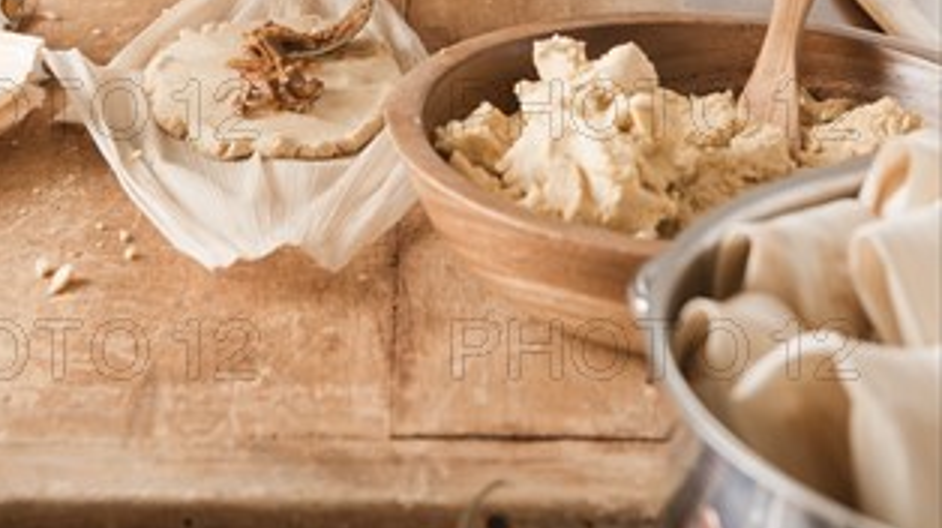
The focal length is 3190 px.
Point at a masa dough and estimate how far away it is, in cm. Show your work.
Pixel: (640, 139)
Edge pixels: (436, 139), (916, 121)
Size in the image = √((916 - 436)² + (139 - 121)²) = 480 px
True size ≈ 19.5 cm
Distance = focal length × true size / size in the image = 3190 × 19.5 / 480 = 129.6 cm
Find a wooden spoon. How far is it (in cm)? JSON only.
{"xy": [796, 4], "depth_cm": 136.8}
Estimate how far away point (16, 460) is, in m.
1.204
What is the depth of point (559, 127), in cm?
128.9
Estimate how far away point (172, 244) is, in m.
1.351
